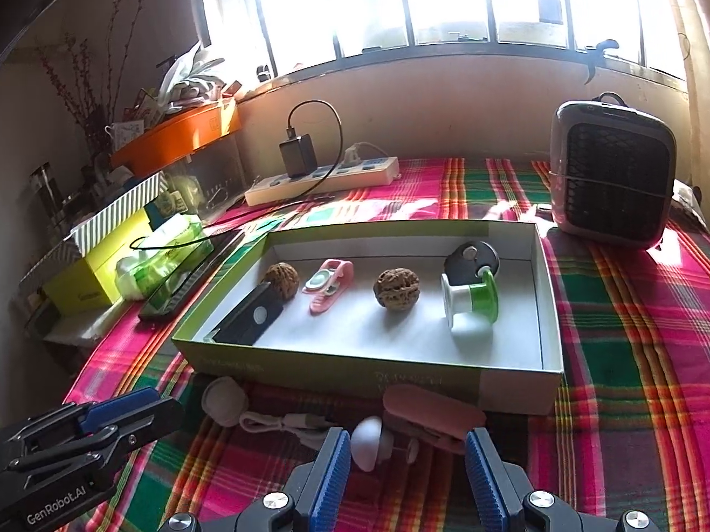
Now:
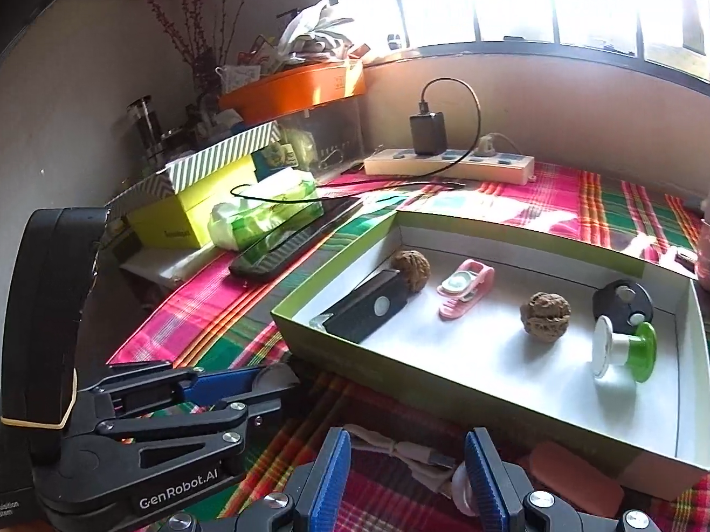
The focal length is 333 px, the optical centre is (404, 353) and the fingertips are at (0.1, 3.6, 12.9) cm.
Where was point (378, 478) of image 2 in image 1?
[276, 452]
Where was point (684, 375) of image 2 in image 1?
[540, 307]
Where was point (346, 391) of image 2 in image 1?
[244, 390]
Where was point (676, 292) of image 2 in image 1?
[524, 240]
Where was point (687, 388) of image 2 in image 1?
[543, 317]
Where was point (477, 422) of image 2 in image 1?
[343, 384]
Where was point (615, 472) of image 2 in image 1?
[475, 399]
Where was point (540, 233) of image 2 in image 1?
[392, 221]
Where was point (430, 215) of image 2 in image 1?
[296, 230]
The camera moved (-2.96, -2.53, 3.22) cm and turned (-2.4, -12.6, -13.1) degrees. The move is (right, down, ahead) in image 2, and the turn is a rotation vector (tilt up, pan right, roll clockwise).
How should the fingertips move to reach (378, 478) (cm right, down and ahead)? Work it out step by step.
In image 1: (276, 452)
Lens distortion: small
Corrected for the turn = (276, 452) rotated by (2.4, 12.6, 13.1) degrees = (339, 410)
Disparity in y = 410 - 478 = -68 px
Pixels from centre = 410 - 353 = 57 px
Depth = (focal length * move down - pixels from centre * move ahead) / disparity = (333 * (-2.53) - 57 * 3.22) / (-68) = (-842.49 - 183.54) / (-68) = -1026.03 / (-68) = 15.1 cm
Right of the camera ≈ -1.2 cm
Down from the camera ≈ 6.0 cm
From the fingertips = (right, down, depth) - fingertips = (-1.2, 6.0, 15.1) - (0.1, 3.6, 12.9) = (-1.3, 2.4, 2.2) cm
Between the fingers? no
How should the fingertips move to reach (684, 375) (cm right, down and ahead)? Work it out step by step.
In image 1: (540, 307)
Lens distortion: too large to triangulate
Depth by eye ≈ 14.3 cm
Right of the camera ≈ 16.4 cm
Down from the camera ≈ 1.3 cm
From the fingertips = (right, down, depth) - fingertips = (16.4, 1.3, 14.3) - (0.1, 3.6, 12.9) = (16.3, -2.3, 1.4) cm
Between the fingers? no
